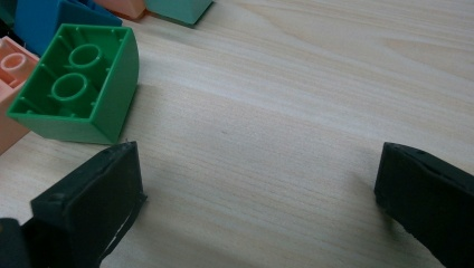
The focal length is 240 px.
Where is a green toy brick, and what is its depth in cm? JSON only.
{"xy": [72, 103], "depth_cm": 9.2}
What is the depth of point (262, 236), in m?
0.090
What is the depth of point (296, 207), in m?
0.095
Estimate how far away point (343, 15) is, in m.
0.146
